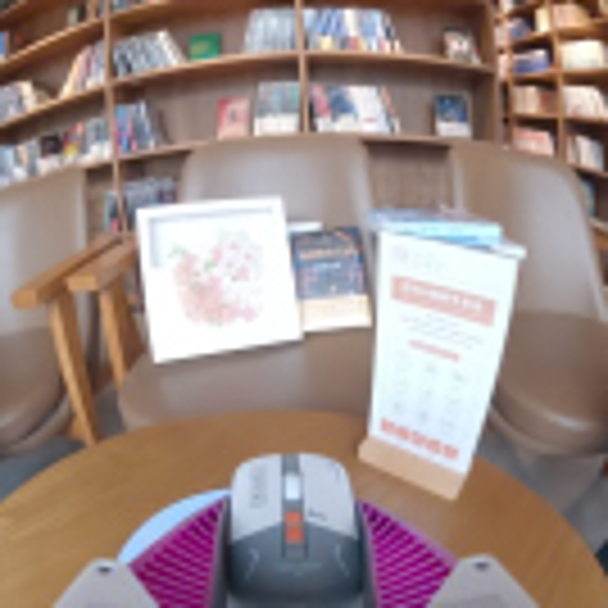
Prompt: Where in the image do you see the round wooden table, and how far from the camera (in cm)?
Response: (106, 510), 29.5 cm

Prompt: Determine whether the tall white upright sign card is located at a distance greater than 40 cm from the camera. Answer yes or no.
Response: no

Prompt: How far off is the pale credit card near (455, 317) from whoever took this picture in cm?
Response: I'd need a view that shows the pale credit card, and this one doesn't.

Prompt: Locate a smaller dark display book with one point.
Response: (333, 274)

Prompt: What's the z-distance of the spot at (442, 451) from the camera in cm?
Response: 31.6 cm

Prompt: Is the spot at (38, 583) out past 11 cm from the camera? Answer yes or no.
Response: yes

